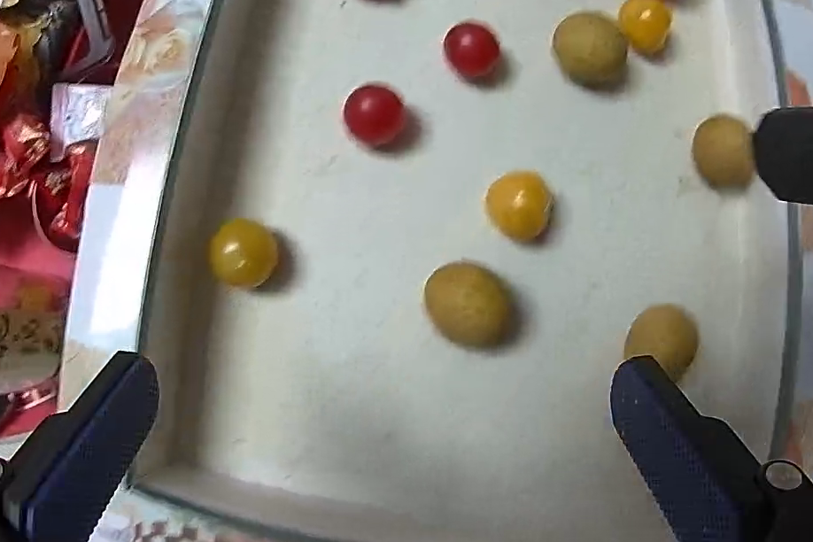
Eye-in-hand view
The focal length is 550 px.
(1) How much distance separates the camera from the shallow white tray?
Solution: 17.2 centimeters
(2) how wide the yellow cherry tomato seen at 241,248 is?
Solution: 2.2 centimeters
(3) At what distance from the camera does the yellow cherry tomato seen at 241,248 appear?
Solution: 16.6 centimeters
